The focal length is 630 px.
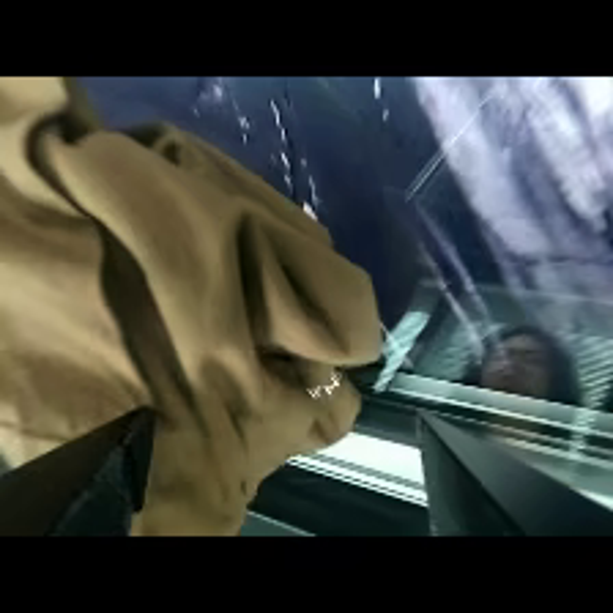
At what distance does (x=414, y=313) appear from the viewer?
0.25m

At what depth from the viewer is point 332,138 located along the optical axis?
0.734 ft

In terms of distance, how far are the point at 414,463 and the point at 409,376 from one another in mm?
50

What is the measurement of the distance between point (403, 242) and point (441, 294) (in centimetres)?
2.5

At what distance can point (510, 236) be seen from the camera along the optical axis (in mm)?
213

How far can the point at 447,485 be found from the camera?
0.469ft

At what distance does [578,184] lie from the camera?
7.56 inches

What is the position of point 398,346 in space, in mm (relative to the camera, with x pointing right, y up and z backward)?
(55, -2, -262)

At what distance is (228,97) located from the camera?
0.771ft

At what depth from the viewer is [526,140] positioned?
0.19 meters

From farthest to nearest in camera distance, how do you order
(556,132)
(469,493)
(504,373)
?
1. (504,373)
2. (556,132)
3. (469,493)

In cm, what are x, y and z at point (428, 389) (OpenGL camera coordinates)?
(6.7, -2.1, -26.2)

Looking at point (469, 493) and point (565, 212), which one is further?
point (565, 212)

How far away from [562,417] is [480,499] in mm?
132

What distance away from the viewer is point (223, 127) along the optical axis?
0.800 ft

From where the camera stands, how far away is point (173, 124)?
254 mm

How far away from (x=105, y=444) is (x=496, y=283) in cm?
15.3

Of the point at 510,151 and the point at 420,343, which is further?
the point at 420,343

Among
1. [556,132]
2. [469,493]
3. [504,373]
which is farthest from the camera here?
[504,373]

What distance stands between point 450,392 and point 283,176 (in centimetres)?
11.0

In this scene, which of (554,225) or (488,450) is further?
(554,225)

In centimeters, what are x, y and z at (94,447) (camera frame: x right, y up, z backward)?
(-3.7, -2.3, -13.5)

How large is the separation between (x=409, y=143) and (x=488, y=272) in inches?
2.11
